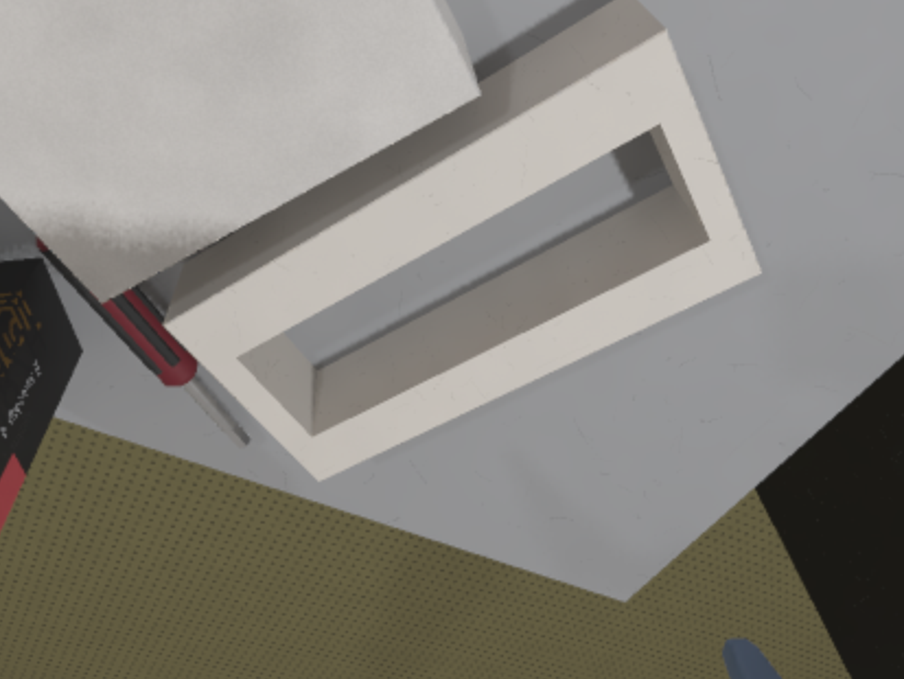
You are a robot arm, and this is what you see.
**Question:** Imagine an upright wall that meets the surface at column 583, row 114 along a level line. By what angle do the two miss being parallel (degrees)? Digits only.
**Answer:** 90

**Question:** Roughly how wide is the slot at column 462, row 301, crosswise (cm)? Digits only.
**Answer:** 4.1

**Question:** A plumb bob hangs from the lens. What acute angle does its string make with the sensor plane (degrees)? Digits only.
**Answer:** 53

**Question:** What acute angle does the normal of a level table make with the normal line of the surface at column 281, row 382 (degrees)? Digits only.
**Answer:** 90

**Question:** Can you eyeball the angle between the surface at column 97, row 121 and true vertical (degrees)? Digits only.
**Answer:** 90

